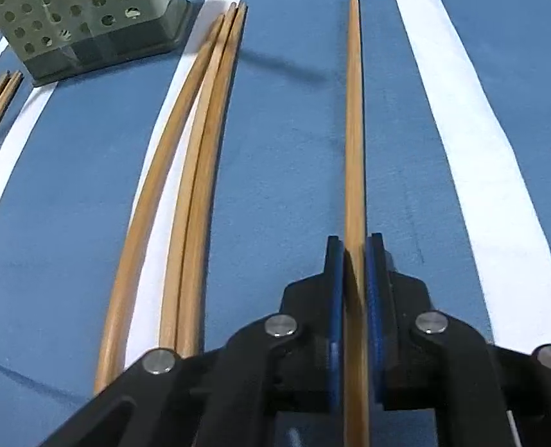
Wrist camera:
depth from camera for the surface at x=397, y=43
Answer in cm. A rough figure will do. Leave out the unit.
18
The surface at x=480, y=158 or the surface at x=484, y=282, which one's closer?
surface at x=484, y=282
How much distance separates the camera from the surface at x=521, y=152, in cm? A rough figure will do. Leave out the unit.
14
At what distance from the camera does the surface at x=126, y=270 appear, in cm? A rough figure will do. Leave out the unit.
15
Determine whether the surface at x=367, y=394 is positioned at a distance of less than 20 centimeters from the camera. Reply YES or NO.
YES.
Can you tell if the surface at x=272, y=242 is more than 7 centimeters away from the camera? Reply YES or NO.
YES.
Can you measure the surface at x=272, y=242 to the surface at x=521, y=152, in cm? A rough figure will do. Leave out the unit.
11
